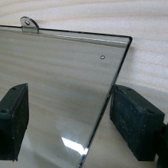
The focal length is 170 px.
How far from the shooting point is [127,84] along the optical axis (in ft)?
0.380

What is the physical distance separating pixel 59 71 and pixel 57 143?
2.18 inches

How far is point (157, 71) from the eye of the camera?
0.112 metres

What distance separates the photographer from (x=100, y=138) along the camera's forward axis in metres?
0.112

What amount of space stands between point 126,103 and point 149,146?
1.9 centimetres

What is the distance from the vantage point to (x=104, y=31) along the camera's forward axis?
0.426ft

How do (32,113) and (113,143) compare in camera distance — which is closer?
(113,143)

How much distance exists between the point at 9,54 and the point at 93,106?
0.321ft

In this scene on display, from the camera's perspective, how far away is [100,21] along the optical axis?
0.436 feet

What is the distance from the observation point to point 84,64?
0.421 ft

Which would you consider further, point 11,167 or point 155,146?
point 11,167

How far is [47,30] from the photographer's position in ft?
0.483

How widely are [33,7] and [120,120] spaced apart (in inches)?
5.43

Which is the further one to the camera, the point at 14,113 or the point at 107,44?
the point at 107,44

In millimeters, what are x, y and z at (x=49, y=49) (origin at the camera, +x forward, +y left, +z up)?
(142, 30, 30)

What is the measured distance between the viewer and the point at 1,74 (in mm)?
153

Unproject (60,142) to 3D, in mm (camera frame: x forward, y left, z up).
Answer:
(119, 17, -42)
